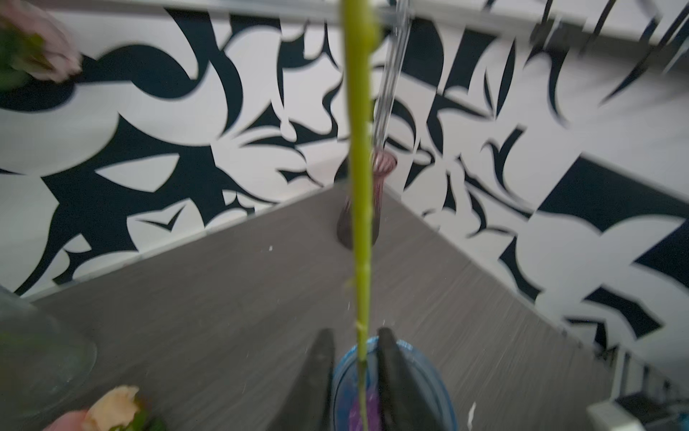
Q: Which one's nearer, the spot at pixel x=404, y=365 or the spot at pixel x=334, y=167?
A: the spot at pixel x=404, y=365
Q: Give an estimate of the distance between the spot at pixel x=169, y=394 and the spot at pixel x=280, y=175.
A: 0.451 meters
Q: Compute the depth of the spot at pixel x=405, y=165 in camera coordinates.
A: 0.764 meters
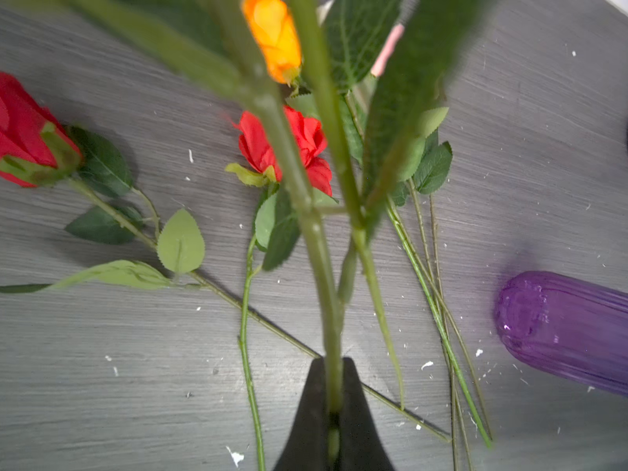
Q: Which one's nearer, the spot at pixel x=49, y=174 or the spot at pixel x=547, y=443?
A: the spot at pixel x=49, y=174
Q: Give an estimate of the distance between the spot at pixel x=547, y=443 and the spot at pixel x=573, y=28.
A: 0.555 meters
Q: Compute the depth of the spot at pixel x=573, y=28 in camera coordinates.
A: 0.354 meters
